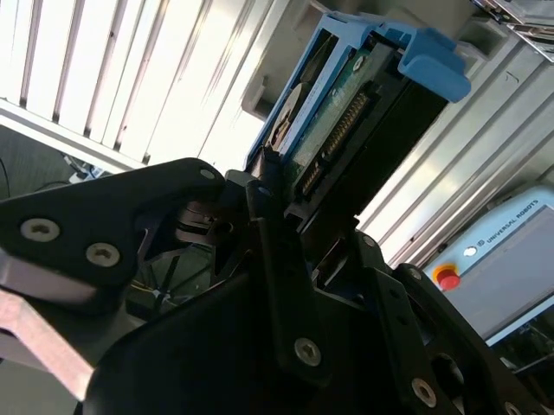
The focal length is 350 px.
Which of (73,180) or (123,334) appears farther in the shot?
(73,180)

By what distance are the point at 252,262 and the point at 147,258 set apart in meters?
0.030

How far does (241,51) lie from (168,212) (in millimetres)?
342

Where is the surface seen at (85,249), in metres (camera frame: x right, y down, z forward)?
(-0.038, 0.009, 0.067)

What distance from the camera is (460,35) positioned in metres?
0.361

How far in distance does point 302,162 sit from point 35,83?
43.0 centimetres

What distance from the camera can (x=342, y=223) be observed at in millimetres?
126

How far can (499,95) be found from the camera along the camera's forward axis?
40.6 cm

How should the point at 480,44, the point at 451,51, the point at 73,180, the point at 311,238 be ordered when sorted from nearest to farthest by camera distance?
the point at 451,51, the point at 311,238, the point at 480,44, the point at 73,180

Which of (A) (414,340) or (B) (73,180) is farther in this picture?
(B) (73,180)

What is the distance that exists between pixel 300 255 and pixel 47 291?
57mm

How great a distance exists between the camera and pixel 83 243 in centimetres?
6.8

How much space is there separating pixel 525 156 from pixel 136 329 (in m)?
0.531

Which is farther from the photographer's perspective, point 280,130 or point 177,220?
point 280,130

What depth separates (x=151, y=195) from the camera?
90 millimetres

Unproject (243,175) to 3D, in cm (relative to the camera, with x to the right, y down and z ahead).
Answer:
(-1.2, -1.2, 13.1)

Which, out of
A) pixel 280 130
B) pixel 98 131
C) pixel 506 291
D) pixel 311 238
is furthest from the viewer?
pixel 506 291

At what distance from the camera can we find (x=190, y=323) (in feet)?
0.221

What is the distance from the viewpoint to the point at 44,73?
40.6cm

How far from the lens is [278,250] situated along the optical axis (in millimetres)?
88

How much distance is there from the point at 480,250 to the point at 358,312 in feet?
1.552

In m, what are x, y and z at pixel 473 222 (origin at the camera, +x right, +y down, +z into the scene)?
(0.292, 0.025, 0.501)

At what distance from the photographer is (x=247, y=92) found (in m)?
0.407
